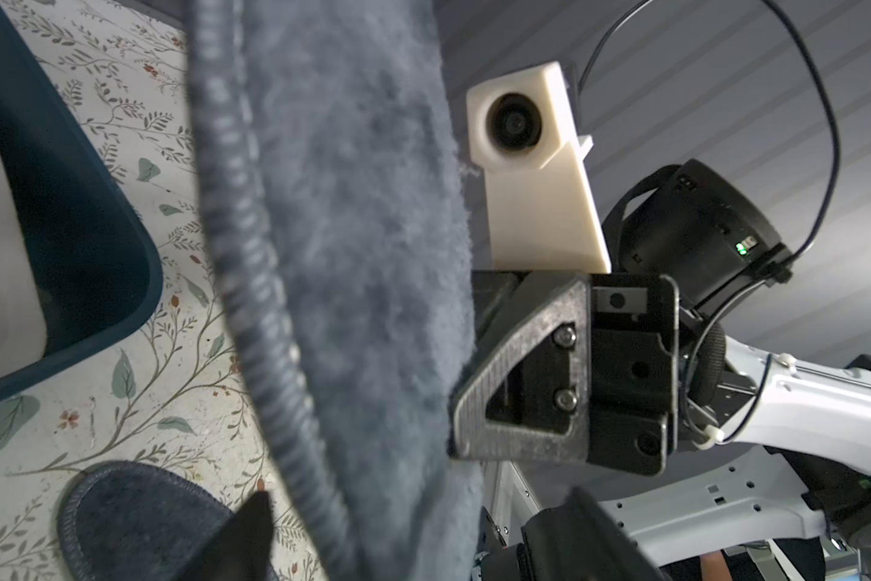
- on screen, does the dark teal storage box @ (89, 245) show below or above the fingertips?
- above
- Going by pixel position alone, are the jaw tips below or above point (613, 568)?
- above
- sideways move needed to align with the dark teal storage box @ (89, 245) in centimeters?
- 19.1 centimetres to the left
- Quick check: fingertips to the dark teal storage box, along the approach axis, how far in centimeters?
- 15.9 centimetres
